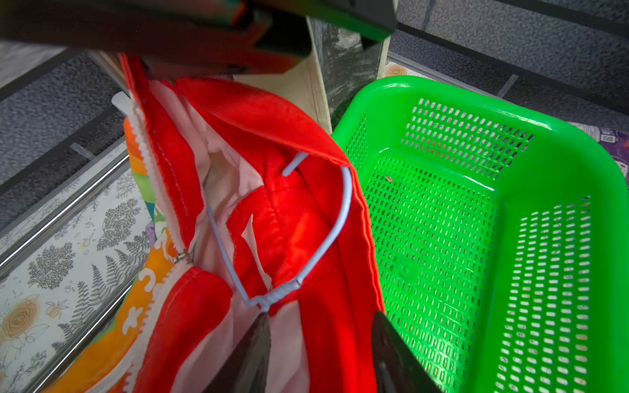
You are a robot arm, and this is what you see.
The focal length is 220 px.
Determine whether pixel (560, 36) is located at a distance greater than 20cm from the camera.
yes
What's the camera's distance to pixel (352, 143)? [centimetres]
26.2cm
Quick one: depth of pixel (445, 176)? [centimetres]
31.5cm
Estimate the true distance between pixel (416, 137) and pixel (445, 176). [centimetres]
6.8cm
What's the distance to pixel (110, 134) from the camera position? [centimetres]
40.0cm
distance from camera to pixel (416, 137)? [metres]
0.306m
